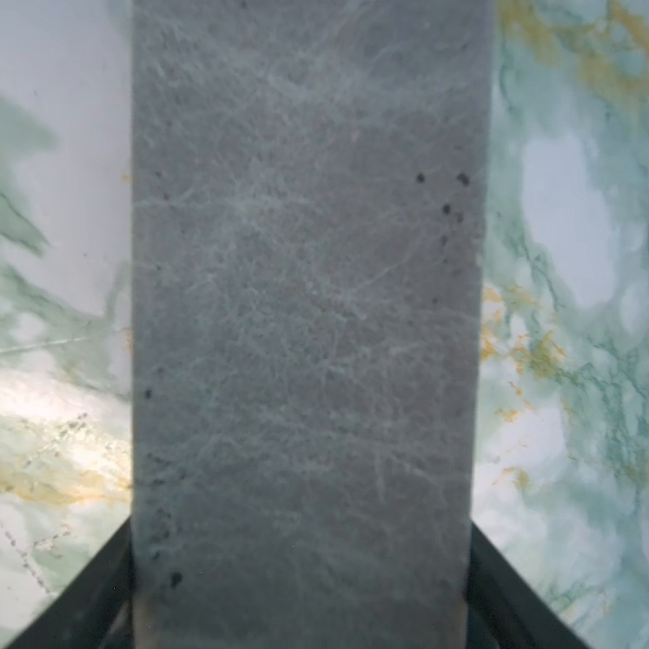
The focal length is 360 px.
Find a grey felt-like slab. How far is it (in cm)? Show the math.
Position in the image: (306, 282)
Edges: (133, 323), (479, 325)
Size in pixels = √((479 - 133)² + (325 - 323)²) = 346 px
True size ≈ 6.3 cm
Distance = focal length × true size / size in pixels = 360 × 6.3 / 346 = 6.6 cm
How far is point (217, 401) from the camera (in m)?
0.068
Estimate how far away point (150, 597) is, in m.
0.071
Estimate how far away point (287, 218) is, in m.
0.063
